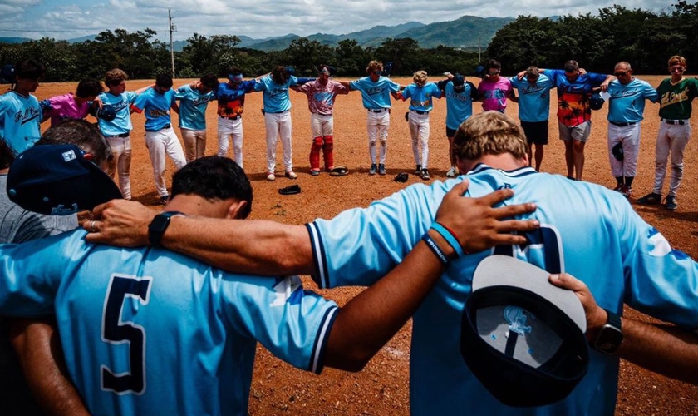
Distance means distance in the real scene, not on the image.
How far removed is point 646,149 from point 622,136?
5375mm

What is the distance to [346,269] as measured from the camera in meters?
1.71

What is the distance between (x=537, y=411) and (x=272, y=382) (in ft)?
9.49

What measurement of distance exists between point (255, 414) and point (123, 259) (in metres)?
2.61

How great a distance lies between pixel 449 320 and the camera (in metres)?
1.83

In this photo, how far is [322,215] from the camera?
27.8 feet

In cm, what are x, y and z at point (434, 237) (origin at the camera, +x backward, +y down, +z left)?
(-157, 10, -29)

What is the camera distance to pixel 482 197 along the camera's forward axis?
1.62 metres

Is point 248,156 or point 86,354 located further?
point 248,156

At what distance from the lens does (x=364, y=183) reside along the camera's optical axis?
34.1 feet

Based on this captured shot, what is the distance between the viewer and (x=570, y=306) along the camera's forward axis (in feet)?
4.88

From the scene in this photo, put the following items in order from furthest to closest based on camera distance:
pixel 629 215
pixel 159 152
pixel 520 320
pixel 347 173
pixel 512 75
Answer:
pixel 512 75 > pixel 347 173 > pixel 159 152 > pixel 629 215 > pixel 520 320

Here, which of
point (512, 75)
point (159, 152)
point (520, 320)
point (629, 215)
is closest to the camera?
point (520, 320)

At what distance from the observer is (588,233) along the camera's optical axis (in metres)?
1.70

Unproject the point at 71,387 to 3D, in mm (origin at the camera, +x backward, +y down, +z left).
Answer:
(-1706, 666, 1031)

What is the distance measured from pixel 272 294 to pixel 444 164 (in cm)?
1110

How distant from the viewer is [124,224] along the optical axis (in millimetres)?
1670

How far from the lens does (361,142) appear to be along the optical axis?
14.8 metres

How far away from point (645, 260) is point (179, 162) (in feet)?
29.0

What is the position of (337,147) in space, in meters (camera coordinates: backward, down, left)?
(-14.05, -1.85, 0.34)

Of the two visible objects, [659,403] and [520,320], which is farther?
[659,403]

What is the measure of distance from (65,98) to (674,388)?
31.3 ft

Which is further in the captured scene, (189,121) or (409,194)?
(189,121)
